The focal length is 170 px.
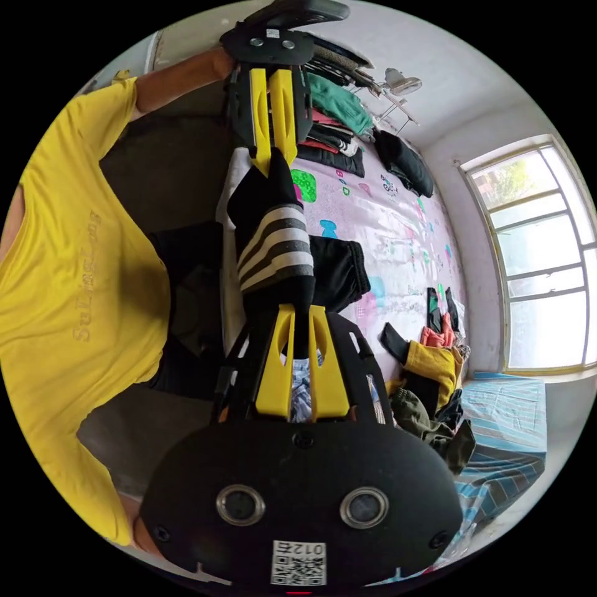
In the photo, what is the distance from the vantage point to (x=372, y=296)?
77.9 cm

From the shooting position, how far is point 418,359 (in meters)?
0.787

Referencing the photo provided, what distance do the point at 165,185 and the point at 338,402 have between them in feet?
5.771

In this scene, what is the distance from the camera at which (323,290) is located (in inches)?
23.01

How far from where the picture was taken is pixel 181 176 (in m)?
1.040

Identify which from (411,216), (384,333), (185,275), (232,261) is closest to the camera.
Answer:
(232,261)

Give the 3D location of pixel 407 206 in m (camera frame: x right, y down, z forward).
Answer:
(0.865, -0.769, 1.098)

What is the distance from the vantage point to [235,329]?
1.679 ft

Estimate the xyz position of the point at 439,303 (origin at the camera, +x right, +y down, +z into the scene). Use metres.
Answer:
(1.157, -0.009, 1.153)

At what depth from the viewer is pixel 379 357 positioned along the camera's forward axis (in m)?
0.777

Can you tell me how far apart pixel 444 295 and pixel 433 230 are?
2.085 feet

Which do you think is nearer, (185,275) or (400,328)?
(185,275)

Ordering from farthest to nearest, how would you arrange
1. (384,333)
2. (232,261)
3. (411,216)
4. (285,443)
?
(411,216), (384,333), (232,261), (285,443)

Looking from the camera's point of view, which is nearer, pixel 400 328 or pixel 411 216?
pixel 400 328

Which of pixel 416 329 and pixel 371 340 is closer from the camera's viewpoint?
pixel 371 340

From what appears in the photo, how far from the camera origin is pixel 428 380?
2.395 feet

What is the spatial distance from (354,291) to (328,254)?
164 mm

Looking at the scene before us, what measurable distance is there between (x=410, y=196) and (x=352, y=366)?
5.703ft

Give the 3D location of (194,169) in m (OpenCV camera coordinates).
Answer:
(-0.898, -1.163, 1.083)

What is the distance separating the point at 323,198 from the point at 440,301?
1.249 m

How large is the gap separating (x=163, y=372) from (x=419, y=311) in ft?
4.706

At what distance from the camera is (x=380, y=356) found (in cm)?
77.9

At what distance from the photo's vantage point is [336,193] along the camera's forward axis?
73.7 cm
